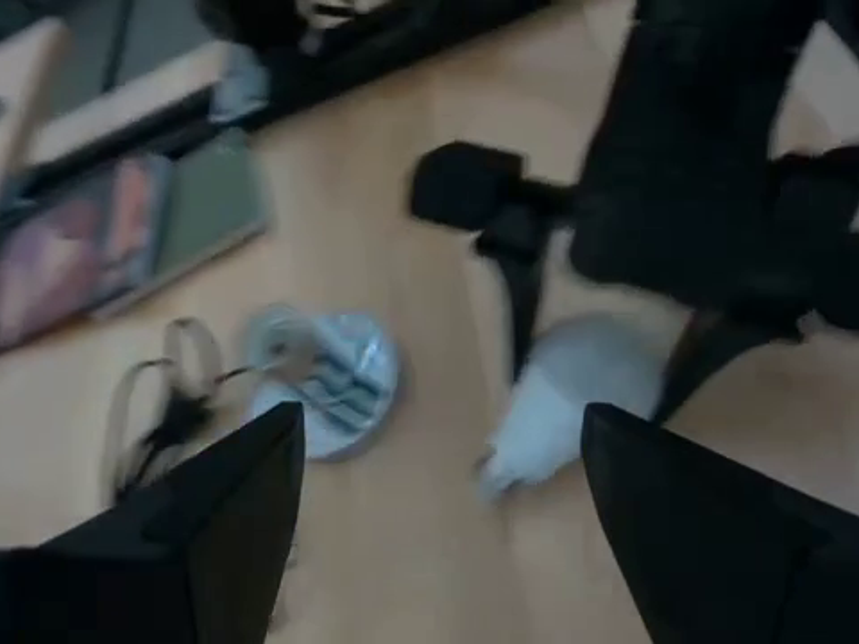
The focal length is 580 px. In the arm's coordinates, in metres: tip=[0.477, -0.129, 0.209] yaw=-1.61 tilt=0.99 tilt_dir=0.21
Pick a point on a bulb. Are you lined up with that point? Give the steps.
Bulb: at (562, 403)
Spot straight below the gripper: (571, 597)
Error right in the picture ≈ 0.015 m
Error up in the picture ≈ 0.070 m
Picture right, in the arm's axes = (cos(yaw), sin(yaw)) = (cos(-1.61), sin(-1.61)) = (-0.039, -0.999)
Picture up, in the arm's axes = (-sin(yaw), cos(yaw)) = (0.999, -0.039)
Move = error right × picture right + error up × picture up = 0.015 × (-0.039, -0.999) + 0.070 × (0.999, -0.039) = (0.069, -0.018) m
Target = tip + move = (0.477, -0.129) + (0.069, -0.018) = (0.546, -0.147) m
Distance to move = √(0.069² + (-0.018)²) = 0.071 m
Lined up (within 0.02 m)? 0.071 ≥ 0.02, so no
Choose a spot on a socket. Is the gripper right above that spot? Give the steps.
Socket: at (331, 378)
Spot straight below the gripper: (571, 597)
Error right in the picture ≈ -0.112 m
Error up in the picture ≈ 0.118 m
Picture right, in the arm's axes = (cos(yaw), sin(yaw)) = (cos(-1.61), sin(-1.61)) = (-0.039, -0.999)
Picture up, in the arm's axes = (-sin(yaw), cos(yaw)) = (0.999, -0.039)
Move = error right × picture right + error up × picture up = -0.112 × (-0.039, -0.999) + 0.118 × (0.999, -0.039) = (0.122, 0.107) m
Target = tip + move = (0.477, -0.129) + (0.122, 0.107) = (0.599, -0.022) m
Distance to move = √(0.122² + 0.107²) = 0.162 m
Lined up (within 0.02 m)? 0.162 ≥ 0.02, so no
